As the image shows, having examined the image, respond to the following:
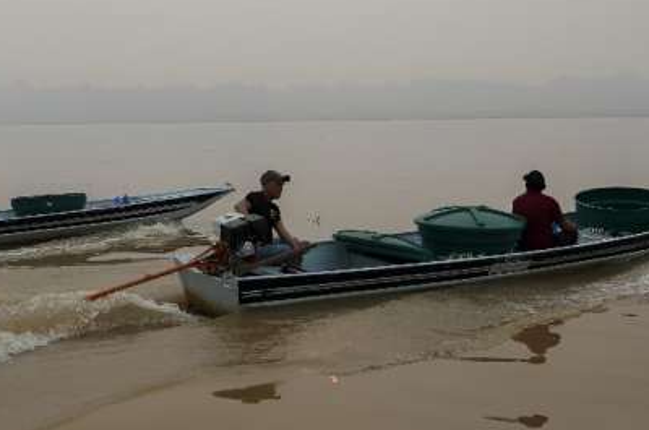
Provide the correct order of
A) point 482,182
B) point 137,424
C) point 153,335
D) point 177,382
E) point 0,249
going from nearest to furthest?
point 137,424 < point 177,382 < point 153,335 < point 0,249 < point 482,182

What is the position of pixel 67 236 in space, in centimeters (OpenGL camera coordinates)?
(-689, -58, -1782)

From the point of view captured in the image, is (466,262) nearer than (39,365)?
No

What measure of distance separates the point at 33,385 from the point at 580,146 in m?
66.1

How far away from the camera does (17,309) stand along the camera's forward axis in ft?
32.2

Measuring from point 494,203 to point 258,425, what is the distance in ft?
67.6

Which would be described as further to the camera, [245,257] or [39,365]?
[245,257]

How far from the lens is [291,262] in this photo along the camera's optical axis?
11.5 metres

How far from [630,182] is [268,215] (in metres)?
29.7

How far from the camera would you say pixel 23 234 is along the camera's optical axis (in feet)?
55.9

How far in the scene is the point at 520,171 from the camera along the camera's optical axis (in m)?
39.3

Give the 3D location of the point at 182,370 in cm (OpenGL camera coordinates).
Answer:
(-167, -181, -805)

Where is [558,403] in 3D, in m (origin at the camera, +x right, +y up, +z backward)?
(2.28, -1.85, -7.33)

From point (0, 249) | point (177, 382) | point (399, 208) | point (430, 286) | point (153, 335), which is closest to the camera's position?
point (177, 382)

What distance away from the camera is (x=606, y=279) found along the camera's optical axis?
1330 centimetres

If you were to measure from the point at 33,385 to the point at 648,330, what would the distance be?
804 centimetres

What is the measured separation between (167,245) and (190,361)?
30.6 ft

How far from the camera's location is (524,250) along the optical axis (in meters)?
13.1

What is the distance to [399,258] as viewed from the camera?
40.8 ft

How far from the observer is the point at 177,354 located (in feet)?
28.5

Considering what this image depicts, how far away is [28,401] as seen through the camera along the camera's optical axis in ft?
22.8

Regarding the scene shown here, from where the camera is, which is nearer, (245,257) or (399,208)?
(245,257)

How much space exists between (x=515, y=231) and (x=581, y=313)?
1867 millimetres
